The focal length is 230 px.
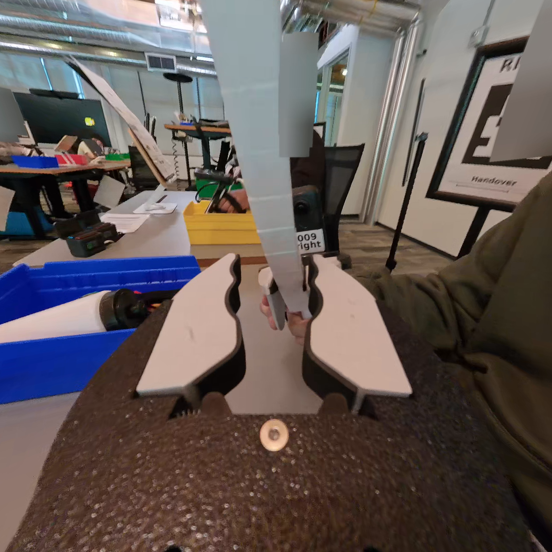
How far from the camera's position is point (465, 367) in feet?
1.17

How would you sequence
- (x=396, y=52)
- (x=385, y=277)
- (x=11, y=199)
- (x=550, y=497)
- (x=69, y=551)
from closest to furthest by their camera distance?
(x=69, y=551) < (x=550, y=497) < (x=385, y=277) < (x=11, y=199) < (x=396, y=52)

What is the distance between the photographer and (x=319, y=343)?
0.07 meters

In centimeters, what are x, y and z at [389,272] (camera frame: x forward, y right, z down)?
(40.7, 19.9, -0.6)

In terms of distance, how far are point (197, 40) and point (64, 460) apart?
6.40 m

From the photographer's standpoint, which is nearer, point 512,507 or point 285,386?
point 512,507

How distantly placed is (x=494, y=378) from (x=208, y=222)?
27.58 inches

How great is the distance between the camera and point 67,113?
15.750 ft

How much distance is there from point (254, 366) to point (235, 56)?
34.9 cm

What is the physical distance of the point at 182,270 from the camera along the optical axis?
1.502 feet

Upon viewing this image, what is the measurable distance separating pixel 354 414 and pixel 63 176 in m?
3.66

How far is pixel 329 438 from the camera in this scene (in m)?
0.05

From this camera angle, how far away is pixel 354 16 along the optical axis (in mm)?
2709

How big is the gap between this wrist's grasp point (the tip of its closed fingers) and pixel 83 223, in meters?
0.77

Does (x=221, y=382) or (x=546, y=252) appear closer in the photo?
(x=221, y=382)

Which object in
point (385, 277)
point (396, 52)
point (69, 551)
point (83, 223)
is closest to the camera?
point (69, 551)

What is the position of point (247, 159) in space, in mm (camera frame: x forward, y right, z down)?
(88, -11, -44)

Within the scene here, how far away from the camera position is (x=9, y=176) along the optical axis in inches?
89.28

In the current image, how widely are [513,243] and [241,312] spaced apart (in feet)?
1.44

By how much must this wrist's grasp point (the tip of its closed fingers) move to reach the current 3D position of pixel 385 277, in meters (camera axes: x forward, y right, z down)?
(0.241, 0.183, 0.012)

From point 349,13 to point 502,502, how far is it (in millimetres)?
4118

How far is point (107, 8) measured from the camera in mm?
3711

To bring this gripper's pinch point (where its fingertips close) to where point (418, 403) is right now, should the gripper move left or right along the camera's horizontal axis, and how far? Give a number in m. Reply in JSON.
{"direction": "right", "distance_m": 0.036}

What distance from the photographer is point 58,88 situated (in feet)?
16.26

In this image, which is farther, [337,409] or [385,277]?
[385,277]

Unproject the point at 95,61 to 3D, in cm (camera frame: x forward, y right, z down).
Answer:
(496.1, -386.4, -458.5)

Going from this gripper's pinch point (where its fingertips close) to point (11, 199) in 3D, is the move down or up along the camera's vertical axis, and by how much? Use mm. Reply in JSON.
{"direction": "up", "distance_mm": 779}
